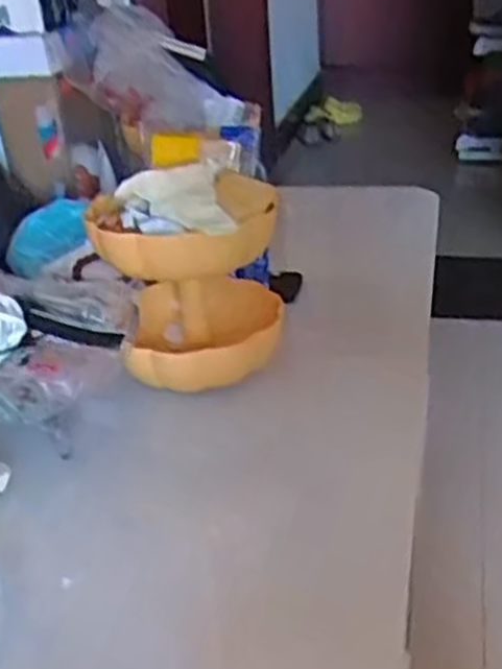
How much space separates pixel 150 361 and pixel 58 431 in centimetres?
10.8

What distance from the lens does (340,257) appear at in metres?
1.218

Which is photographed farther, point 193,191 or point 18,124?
point 18,124

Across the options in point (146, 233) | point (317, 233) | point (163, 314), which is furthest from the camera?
point (317, 233)

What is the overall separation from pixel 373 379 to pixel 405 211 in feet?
0.952

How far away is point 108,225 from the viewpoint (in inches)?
30.56

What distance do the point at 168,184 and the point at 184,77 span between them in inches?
13.87

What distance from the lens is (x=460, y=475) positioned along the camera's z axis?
1.843m

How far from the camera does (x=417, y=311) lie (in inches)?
50.69

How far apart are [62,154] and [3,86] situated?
12.8 cm

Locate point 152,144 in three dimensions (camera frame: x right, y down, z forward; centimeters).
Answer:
(-9.5, -18.3, 83.9)

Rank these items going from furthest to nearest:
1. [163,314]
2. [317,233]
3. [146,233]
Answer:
[317,233], [163,314], [146,233]

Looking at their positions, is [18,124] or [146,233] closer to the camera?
[146,233]

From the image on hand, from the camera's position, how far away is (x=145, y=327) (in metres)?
0.952

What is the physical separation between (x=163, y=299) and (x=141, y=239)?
0.185 m

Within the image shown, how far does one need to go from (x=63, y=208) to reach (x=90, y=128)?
239 millimetres

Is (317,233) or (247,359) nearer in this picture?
(247,359)

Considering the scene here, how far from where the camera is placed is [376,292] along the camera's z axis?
4.142ft

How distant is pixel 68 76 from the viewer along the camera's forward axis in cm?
110.9

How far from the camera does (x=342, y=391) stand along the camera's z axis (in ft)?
4.541

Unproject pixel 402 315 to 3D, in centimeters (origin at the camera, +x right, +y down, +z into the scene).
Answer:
(23.5, -2.8, 129.2)

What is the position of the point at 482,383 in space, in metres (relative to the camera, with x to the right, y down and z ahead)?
(0.531, 0.113, 1.885)

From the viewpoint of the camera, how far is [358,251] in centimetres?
121.3
